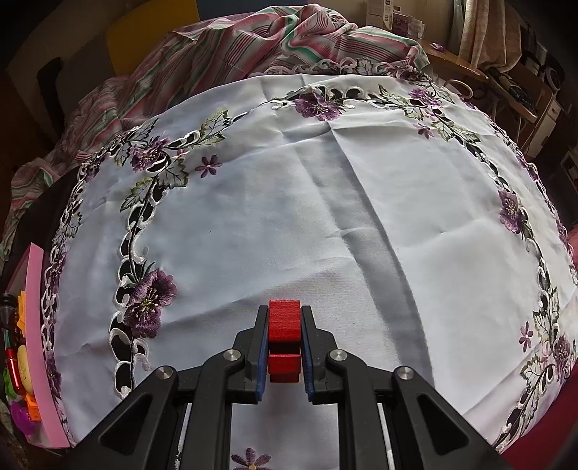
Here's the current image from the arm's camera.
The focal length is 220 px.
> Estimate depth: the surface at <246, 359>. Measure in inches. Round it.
Looks like 3in.
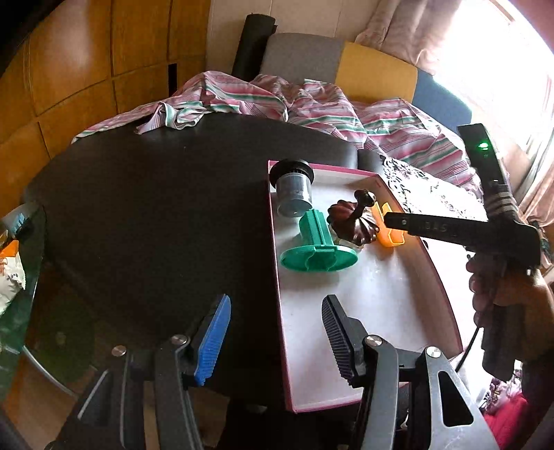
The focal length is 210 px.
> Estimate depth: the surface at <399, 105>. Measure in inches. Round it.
Looks like 25in.
